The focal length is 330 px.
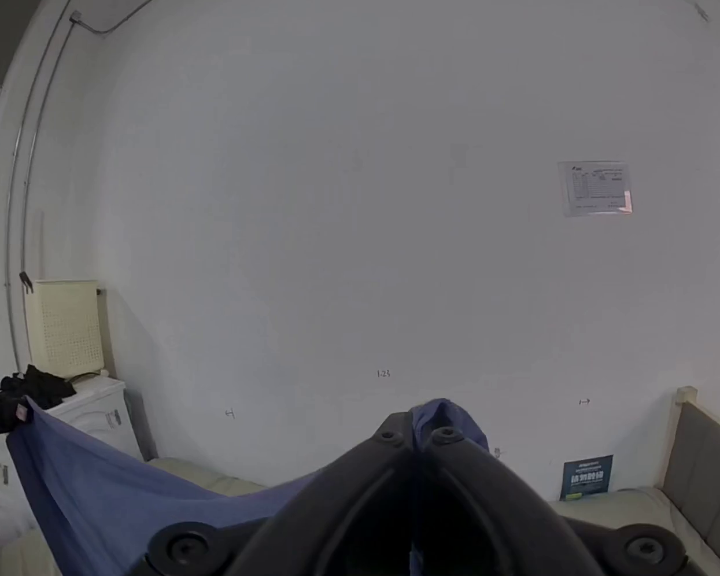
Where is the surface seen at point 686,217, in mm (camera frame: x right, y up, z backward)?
(967, 210, -627)

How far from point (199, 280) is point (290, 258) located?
1.422 ft

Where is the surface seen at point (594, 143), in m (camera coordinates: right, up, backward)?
(0.664, 0.426, -0.718)

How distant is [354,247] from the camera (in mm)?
980

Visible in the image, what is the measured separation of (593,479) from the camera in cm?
77.1

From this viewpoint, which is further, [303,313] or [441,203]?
[303,313]

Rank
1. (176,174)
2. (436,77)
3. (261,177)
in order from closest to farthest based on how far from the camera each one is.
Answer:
1. (436,77)
2. (261,177)
3. (176,174)

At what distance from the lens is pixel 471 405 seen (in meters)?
0.90

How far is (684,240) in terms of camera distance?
63.6 centimetres

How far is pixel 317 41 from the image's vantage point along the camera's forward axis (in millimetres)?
988

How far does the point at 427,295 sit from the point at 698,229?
35.32 inches

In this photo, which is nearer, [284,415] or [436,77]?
[436,77]

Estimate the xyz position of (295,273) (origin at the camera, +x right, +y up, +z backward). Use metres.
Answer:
(-0.210, 0.045, -1.054)

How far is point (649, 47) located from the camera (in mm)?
591

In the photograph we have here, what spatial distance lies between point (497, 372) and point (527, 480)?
1.338ft

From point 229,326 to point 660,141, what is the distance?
1.59 metres

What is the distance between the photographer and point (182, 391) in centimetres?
129.3

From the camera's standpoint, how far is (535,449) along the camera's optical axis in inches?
32.88

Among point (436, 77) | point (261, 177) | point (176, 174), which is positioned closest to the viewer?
point (436, 77)

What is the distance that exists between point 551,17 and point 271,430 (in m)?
1.76

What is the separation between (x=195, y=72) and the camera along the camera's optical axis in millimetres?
1200

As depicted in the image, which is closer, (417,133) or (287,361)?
(417,133)

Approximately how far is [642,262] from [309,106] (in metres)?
1.17
